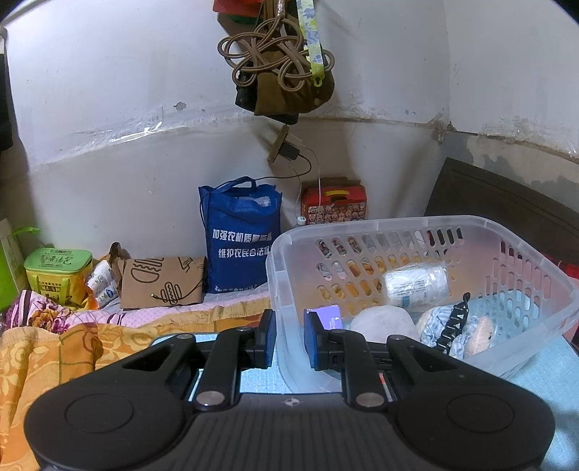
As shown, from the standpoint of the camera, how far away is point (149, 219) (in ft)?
2.70

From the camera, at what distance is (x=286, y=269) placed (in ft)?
0.67

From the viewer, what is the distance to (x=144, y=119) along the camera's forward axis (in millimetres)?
672

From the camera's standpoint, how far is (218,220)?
79.1 cm

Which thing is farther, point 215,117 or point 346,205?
point 346,205

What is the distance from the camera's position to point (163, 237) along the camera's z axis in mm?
869

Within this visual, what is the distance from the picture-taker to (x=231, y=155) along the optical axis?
2.705 ft

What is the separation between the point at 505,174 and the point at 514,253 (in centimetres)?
91.4

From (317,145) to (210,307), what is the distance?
654 mm

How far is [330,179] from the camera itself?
3.219ft

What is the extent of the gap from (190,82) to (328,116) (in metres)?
0.49

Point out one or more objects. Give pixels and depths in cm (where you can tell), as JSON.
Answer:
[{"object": "brown paper bag", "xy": [161, 283], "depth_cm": 83.7}, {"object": "light blue table", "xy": [539, 373]}, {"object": "green tin", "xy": [58, 271], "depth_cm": 62.9}, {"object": "knotted cord", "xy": [279, 62]}, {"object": "basket", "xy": [507, 253], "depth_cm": 23.7}, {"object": "dark headboard", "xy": [507, 202], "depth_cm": 77.9}]

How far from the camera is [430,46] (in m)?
0.80

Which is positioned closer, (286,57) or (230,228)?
(286,57)

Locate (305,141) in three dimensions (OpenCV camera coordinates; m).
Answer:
(0.054, -0.407, 0.882)

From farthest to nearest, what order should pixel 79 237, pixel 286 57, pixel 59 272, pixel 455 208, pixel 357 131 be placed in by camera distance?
pixel 455 208 → pixel 357 131 → pixel 79 237 → pixel 59 272 → pixel 286 57

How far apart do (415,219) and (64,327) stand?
882 millimetres

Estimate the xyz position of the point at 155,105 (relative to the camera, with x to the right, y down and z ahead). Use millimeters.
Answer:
(-416, -472, 663)
